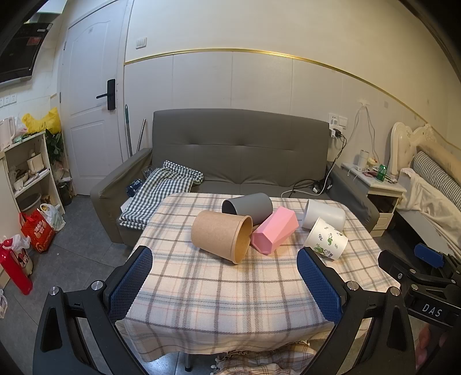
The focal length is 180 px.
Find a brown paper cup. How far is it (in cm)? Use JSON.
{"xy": [224, 234], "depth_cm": 27.5}
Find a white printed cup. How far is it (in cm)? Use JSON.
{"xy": [327, 241], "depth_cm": 29.0}
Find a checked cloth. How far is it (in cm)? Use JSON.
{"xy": [172, 178], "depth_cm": 95.5}
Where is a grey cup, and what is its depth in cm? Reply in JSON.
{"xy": [256, 206], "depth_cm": 37.7}
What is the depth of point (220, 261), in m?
0.312
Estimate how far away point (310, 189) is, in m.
1.035
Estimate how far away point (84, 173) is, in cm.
134.7
